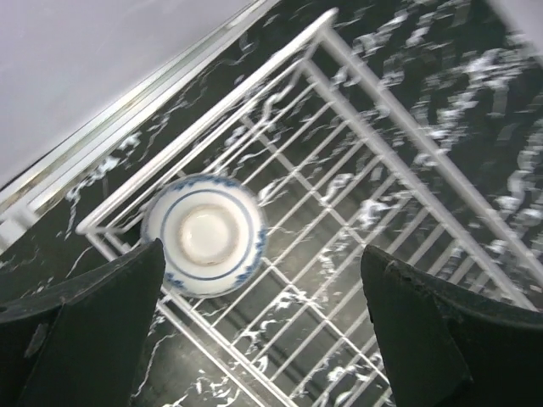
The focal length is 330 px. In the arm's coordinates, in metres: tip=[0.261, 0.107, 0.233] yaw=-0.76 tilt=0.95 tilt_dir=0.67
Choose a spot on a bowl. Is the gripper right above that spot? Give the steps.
Bowl: pixel (204, 236)
Going straight down, the gripper lands at: (234, 239)
Gap right in the picture ≈ -0.024 m
Gap up in the picture ≈ 0.003 m
Picture right, in the arm's axes = (cos(yaw), sin(yaw)) = (cos(-0.76), sin(-0.76)) = (0.725, -0.689)
Picture up, in the arm's axes = (-sin(yaw), cos(yaw)) = (0.689, 0.725)
Move = gap right × picture right + gap up × picture up = -0.024 × (0.725, -0.689) + 0.003 × (0.689, 0.725) = (-0.015, 0.019) m
Target = tip + move = (0.261, 0.107) + (-0.015, 0.019) = (0.246, 0.126) m
Distance to move = √((-0.015)² + 0.019²) = 0.024 m
Lined up (within 0.02 m)? 0.024 ≥ 0.02, so no
